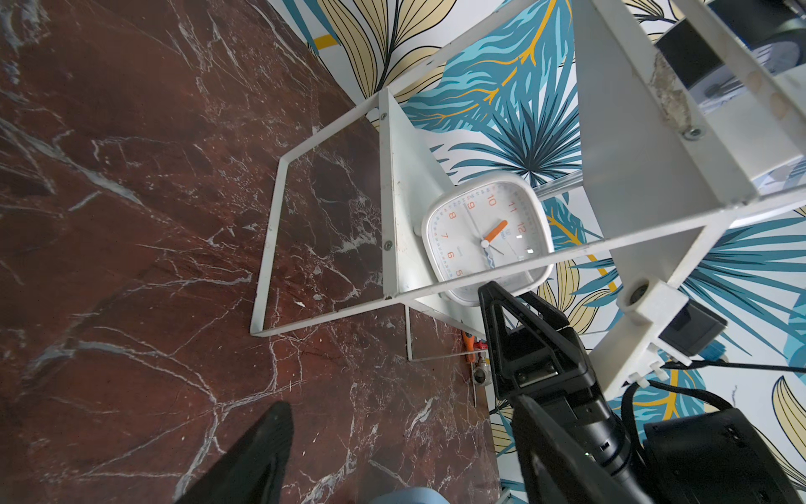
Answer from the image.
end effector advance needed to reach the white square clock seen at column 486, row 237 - 5.8 in
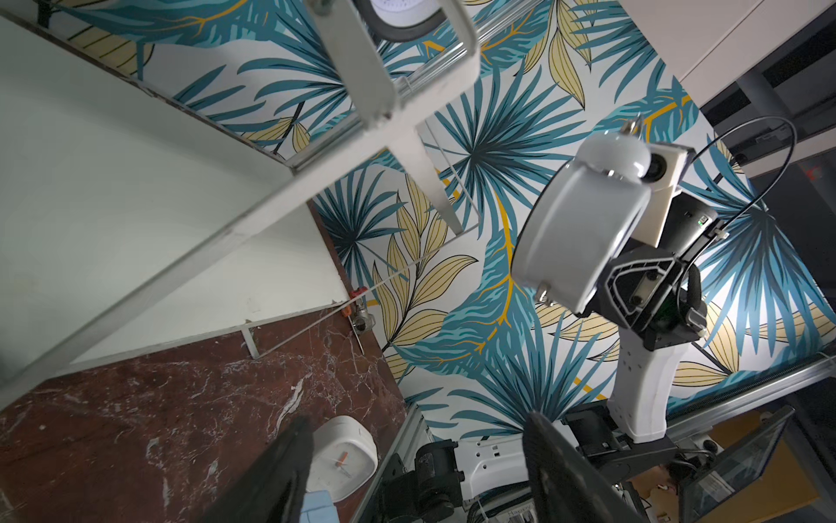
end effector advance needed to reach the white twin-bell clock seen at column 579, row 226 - 3.7 in
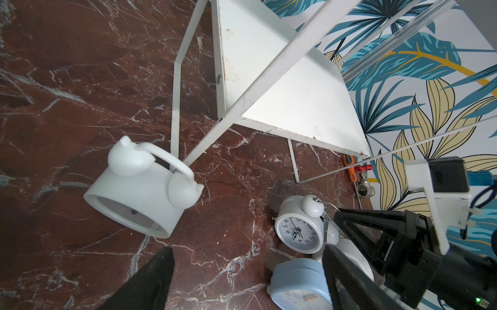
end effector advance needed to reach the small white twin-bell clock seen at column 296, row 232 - 6.1 in
